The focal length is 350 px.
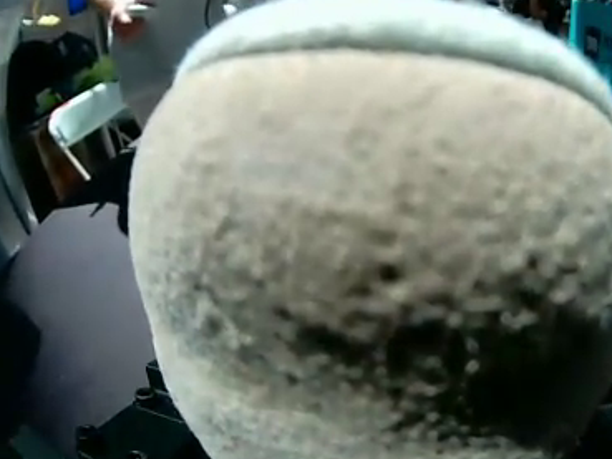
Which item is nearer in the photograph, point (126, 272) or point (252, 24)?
point (252, 24)

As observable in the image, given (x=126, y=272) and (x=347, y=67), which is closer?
(x=347, y=67)

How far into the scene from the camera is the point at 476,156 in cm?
3.2

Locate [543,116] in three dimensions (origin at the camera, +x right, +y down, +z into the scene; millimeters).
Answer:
(26, -13, 31)

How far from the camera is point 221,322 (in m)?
0.045

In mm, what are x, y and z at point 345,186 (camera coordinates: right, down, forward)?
(4, -5, 36)

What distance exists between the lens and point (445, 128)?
0.108ft

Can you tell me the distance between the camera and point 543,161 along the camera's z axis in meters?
0.031

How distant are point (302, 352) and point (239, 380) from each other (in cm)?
1.2

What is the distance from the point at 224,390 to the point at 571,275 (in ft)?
0.165

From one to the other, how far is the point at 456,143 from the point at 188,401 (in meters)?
0.058

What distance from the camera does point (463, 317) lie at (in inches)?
1.38

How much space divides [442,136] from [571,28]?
65.3cm

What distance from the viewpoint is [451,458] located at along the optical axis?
40 millimetres

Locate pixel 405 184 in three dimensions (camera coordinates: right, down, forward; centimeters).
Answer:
(1.0, -0.5, 3.5)

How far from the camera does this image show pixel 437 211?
0.112ft

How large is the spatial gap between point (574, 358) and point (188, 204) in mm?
55

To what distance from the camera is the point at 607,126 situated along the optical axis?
0.030m

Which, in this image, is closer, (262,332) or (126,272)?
(262,332)

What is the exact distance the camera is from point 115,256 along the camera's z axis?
22.2 centimetres

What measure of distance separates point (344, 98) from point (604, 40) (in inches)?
21.03
